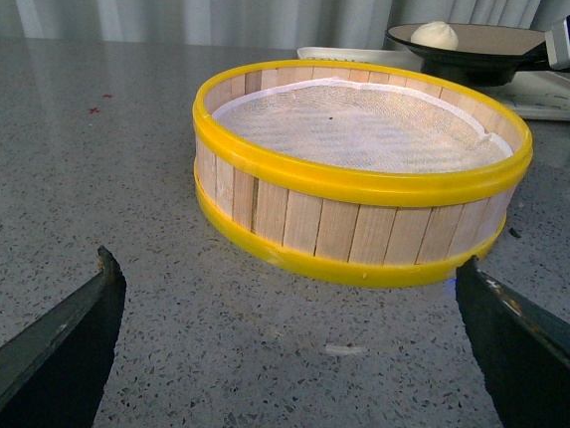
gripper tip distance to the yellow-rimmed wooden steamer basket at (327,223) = 97 mm.
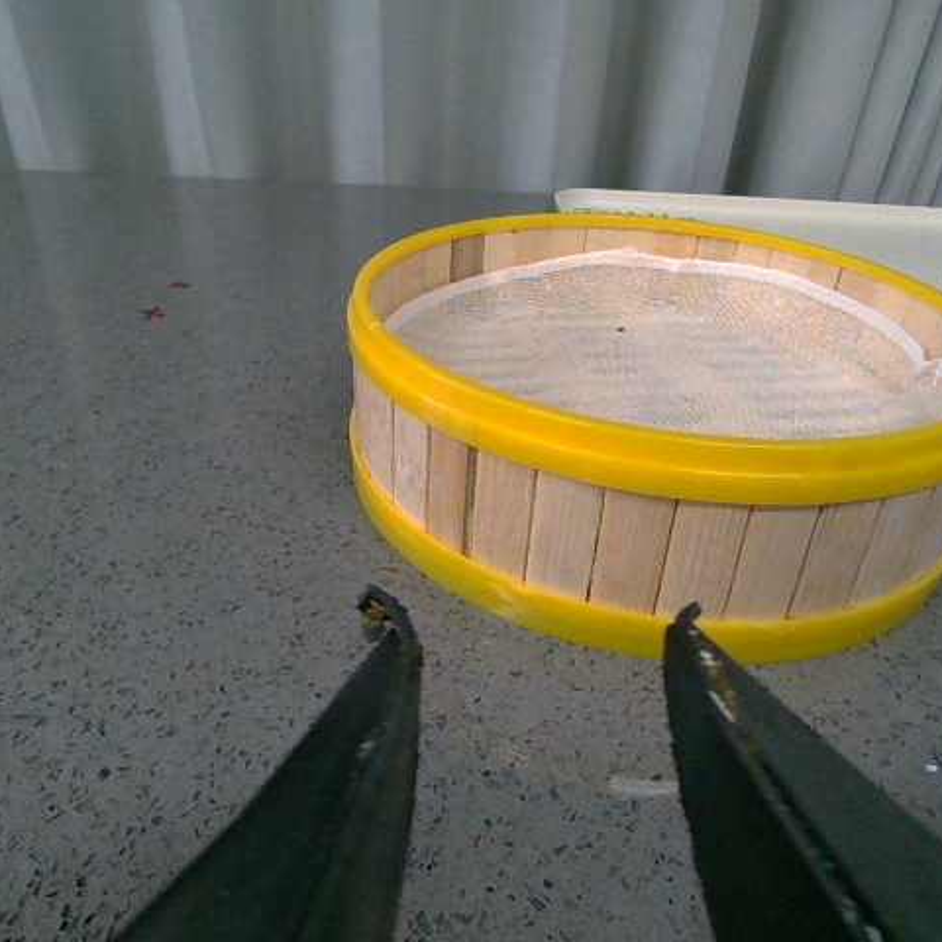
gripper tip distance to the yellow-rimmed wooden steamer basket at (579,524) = 96 mm.
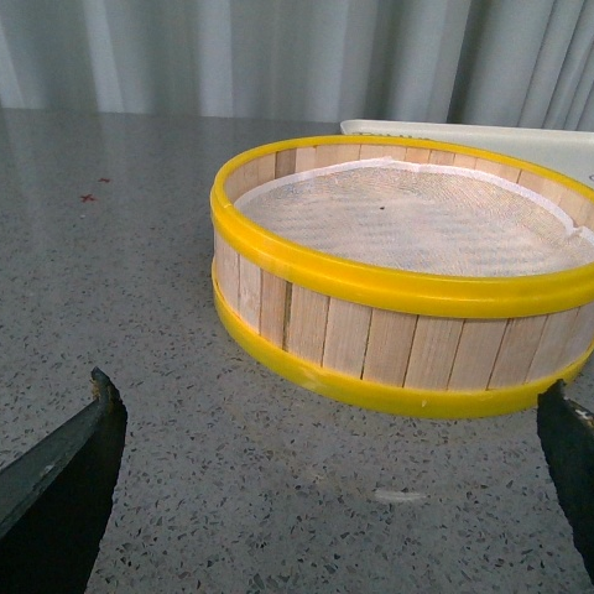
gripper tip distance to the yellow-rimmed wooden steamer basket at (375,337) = 97 mm.
